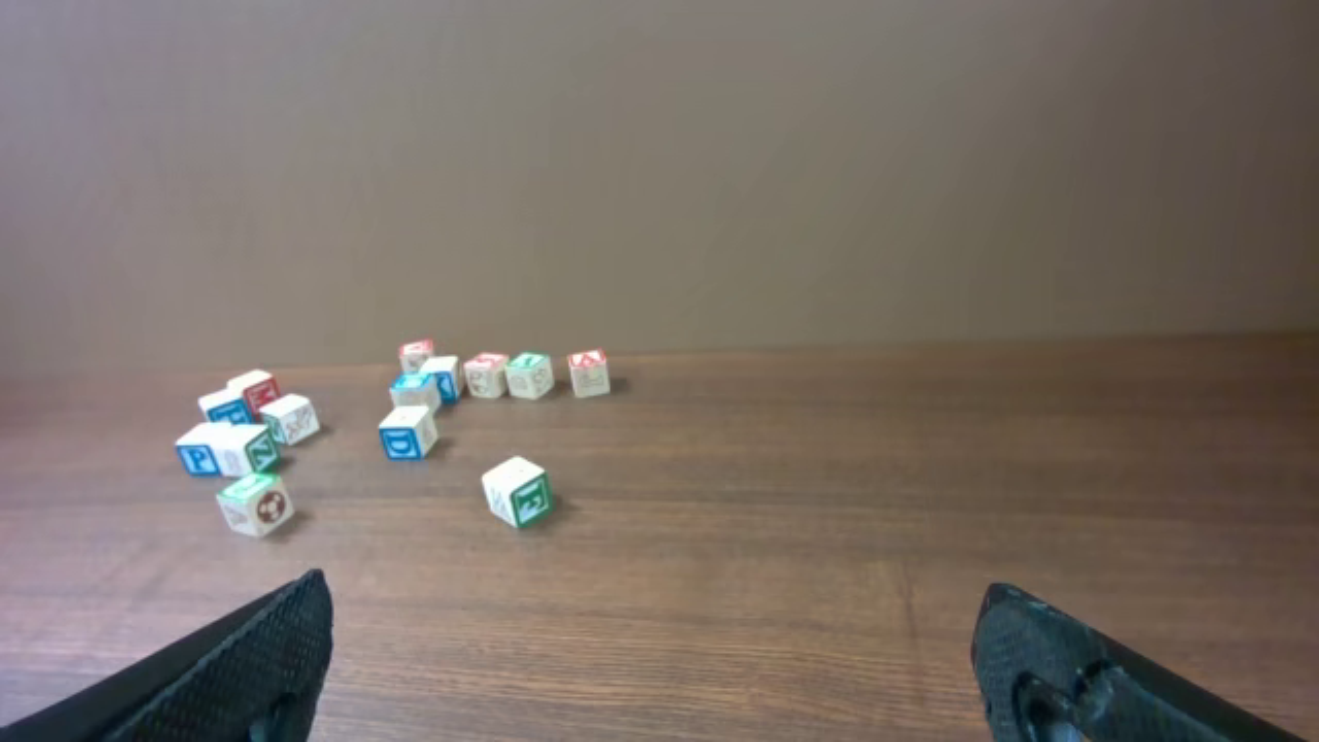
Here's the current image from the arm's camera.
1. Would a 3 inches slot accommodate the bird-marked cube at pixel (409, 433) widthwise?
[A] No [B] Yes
B
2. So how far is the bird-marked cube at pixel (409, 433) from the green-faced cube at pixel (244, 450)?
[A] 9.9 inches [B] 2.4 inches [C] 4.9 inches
C
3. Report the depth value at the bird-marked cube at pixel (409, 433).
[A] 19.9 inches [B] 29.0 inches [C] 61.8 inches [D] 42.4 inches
A
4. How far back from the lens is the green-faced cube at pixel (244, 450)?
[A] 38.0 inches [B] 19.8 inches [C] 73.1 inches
B
